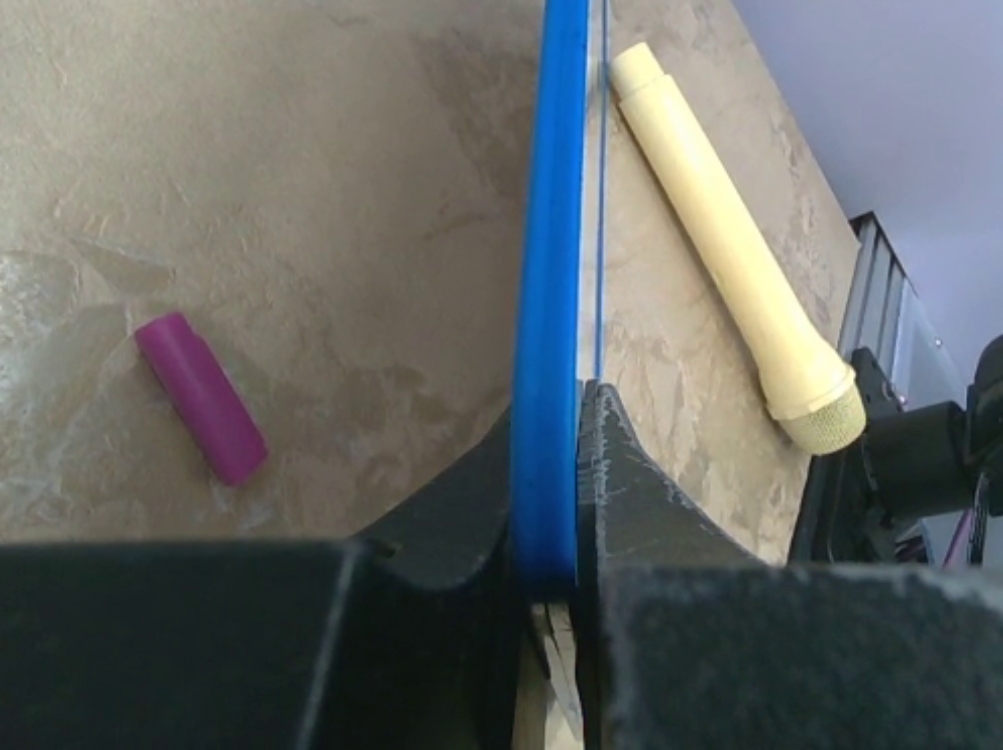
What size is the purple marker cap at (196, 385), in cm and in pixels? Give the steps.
Physical size ≈ 4.1 cm
Edges: (156, 319), (250, 473)
Apparent size = √((250 − 156)² + (473 − 319)²) = 180 px
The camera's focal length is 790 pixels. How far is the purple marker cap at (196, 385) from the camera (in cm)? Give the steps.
Depth = focal length × physical size ÷ apparent size = 790 × 4.1 ÷ 180 = 18.0 cm
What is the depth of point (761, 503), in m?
0.388
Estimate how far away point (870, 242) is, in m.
0.685
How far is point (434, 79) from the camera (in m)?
0.295
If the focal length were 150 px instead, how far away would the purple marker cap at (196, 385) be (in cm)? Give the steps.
Depth = focal length × physical size ÷ apparent size = 150 × 4.1 ÷ 180 = 3.4 cm
